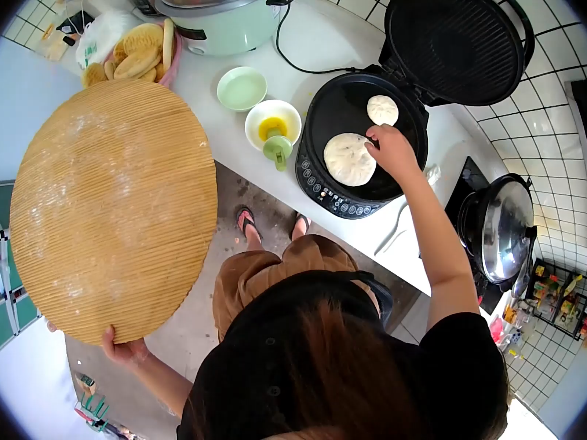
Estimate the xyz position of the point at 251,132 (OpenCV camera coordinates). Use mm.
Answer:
(-97, -201, 485)

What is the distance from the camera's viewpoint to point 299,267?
427mm

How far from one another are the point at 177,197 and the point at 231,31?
512mm

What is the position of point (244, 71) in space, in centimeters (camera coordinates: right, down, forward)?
(-11.3, -34.1, 43.1)

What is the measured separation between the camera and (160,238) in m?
0.301

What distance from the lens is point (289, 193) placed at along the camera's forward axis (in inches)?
22.41

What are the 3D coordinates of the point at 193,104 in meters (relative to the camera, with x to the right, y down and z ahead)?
(-0.264, -0.302, 0.495)

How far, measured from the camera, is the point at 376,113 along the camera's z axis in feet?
1.613

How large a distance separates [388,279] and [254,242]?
86.9 cm

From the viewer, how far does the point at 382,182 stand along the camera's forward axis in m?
0.522

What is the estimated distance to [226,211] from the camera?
126.3 cm

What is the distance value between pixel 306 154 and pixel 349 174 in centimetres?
11.1

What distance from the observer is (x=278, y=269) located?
436mm

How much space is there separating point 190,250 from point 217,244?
993mm

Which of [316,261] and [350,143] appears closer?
[316,261]

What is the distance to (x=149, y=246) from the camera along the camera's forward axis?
29.1 cm

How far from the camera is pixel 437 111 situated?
0.535 meters

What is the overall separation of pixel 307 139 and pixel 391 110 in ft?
0.793

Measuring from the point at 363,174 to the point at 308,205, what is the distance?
0.164 meters
